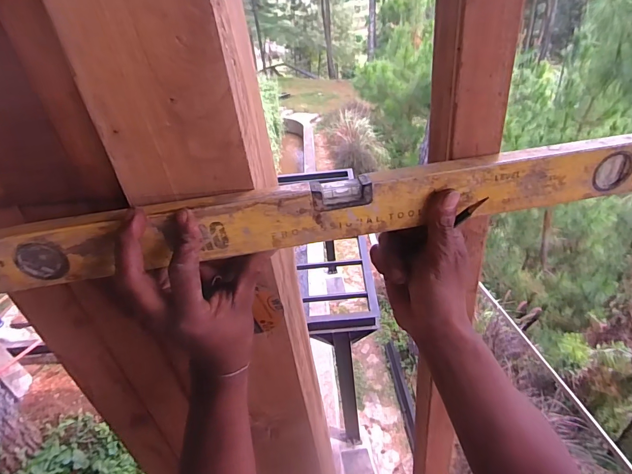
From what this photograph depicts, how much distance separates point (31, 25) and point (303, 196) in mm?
213

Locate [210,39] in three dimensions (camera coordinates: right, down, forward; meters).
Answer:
(-0.069, -0.130, 0.250)

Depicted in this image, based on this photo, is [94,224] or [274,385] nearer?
[94,224]

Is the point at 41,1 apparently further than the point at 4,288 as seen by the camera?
No

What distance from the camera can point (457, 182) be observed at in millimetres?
307

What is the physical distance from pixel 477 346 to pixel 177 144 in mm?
302

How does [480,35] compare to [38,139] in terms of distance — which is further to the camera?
[38,139]

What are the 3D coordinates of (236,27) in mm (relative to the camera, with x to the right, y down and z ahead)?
(-63, -167, 302)

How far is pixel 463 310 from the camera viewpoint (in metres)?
0.324

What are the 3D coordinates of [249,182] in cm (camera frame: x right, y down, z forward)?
(-5.3, -4.4, 30.8)

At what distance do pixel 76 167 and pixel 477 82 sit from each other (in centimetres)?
32.6

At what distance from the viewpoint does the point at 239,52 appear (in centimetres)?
30.2

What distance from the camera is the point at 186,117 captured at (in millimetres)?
281

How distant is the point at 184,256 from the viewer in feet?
0.930

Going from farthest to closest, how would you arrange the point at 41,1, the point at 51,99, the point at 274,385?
the point at 274,385 → the point at 51,99 → the point at 41,1

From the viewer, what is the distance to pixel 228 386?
1.160ft

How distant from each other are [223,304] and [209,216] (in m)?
0.076

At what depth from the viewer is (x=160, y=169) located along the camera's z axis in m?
0.304

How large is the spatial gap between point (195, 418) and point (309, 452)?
0.731ft

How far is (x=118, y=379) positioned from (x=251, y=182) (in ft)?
1.119

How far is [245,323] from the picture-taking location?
1.099 ft

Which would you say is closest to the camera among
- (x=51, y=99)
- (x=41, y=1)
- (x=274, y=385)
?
(x=41, y=1)

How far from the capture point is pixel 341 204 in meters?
0.305
